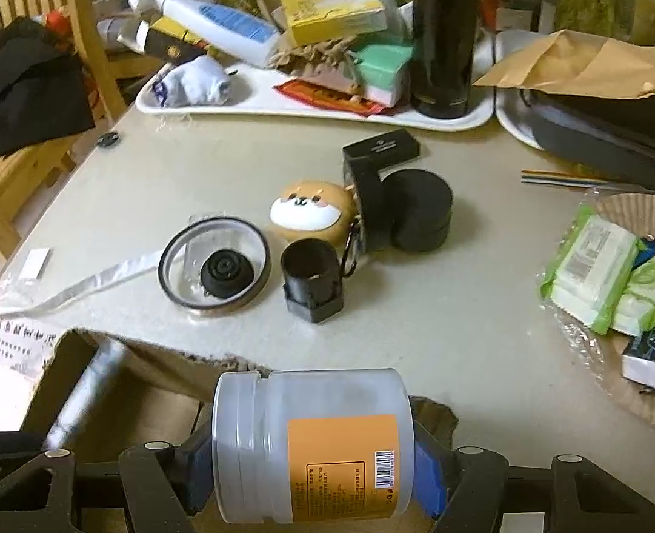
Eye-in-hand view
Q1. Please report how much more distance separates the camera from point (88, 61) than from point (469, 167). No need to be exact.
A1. My estimate is 28 cm.

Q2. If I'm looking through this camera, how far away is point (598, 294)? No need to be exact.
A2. Depth: 27 cm.

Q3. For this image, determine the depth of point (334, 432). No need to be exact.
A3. About 11 cm.

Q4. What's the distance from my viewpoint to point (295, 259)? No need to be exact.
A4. Approximately 31 cm.

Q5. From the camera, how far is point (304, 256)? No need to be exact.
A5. Roughly 31 cm from the viewpoint.

